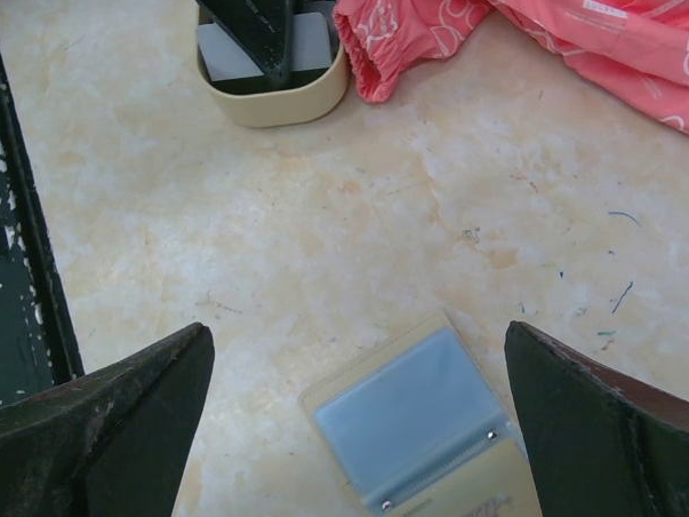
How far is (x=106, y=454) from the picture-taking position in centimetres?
9.0

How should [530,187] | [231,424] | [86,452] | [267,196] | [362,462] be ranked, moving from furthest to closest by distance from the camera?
[267,196]
[530,187]
[231,424]
[362,462]
[86,452]

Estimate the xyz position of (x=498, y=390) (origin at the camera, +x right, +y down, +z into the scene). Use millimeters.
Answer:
(93, 79, 290)

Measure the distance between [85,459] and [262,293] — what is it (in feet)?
0.804

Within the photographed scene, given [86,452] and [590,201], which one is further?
[590,201]

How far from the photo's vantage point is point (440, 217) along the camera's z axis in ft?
1.075

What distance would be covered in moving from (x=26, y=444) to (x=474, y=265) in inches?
10.93

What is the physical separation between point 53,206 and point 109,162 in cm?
5.0

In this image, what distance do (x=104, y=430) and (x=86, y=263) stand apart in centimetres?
29.6

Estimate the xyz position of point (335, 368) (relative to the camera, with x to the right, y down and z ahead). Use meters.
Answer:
(-0.005, 0.068, 0.306)

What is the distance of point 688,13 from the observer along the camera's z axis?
284 millimetres

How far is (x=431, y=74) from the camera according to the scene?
36.2cm

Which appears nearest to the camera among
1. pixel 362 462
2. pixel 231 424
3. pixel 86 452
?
pixel 86 452

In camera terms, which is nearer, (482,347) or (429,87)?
(482,347)

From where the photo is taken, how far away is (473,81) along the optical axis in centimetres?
35.6

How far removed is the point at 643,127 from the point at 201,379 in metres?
0.335

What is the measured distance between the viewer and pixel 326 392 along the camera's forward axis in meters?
0.303

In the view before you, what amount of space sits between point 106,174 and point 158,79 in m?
0.085

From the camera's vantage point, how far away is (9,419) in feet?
0.263

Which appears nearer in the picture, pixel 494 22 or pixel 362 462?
pixel 362 462

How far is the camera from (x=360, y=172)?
345mm

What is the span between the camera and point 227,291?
331 millimetres

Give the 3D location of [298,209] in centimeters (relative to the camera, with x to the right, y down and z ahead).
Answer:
(-3.1, -3.3, 34.3)
